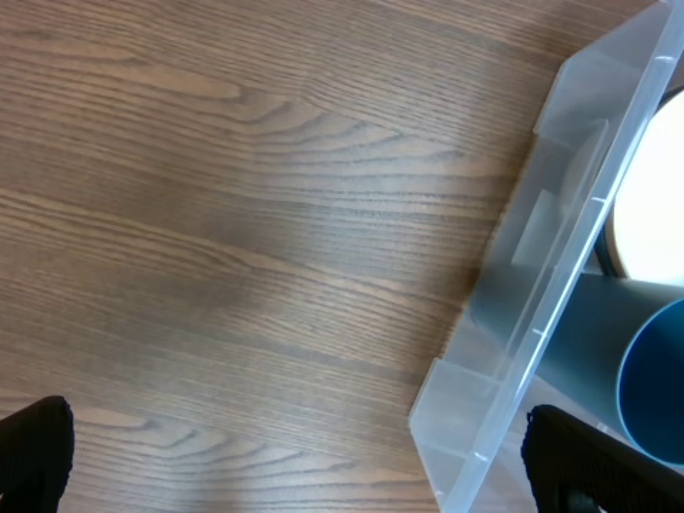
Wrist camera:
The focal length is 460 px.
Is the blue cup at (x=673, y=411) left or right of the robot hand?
The answer is right.
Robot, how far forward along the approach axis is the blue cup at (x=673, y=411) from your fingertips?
Still 12.3 centimeters.
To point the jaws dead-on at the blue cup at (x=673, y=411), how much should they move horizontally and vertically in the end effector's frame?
The gripper should go 20.8 centimeters to the right and 11.8 centimeters down.
